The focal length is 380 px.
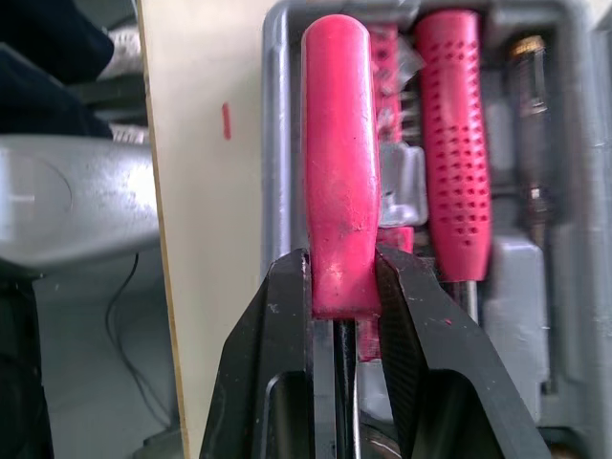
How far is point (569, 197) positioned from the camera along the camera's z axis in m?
0.124

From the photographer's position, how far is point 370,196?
0.297 ft

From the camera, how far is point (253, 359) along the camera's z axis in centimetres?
6.2

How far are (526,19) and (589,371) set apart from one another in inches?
4.70

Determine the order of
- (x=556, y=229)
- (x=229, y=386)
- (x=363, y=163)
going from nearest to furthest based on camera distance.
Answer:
(x=229, y=386) < (x=363, y=163) < (x=556, y=229)

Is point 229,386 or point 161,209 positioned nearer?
point 229,386

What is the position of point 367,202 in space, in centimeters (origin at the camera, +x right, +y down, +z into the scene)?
(1.4, -0.7, 9.0)

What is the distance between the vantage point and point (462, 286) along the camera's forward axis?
132 millimetres

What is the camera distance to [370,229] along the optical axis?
0.089 meters

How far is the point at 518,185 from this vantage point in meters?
0.139

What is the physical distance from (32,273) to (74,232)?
0.135ft

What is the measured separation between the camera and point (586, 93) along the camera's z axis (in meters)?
0.121

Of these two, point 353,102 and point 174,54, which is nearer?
point 353,102

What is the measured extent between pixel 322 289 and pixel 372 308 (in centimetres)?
1.2

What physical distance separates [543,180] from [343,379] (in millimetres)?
101

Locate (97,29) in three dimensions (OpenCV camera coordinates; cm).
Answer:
(-47.6, -44.8, 81.9)

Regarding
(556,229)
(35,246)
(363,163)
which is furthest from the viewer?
(35,246)

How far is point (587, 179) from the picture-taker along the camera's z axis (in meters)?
0.119

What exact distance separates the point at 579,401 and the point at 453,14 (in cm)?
13.9

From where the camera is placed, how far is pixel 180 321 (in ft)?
0.491

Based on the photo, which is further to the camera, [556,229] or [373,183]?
[556,229]

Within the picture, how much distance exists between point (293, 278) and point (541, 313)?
0.099 m

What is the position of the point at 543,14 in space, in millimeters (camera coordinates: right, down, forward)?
(79, -74, 127)
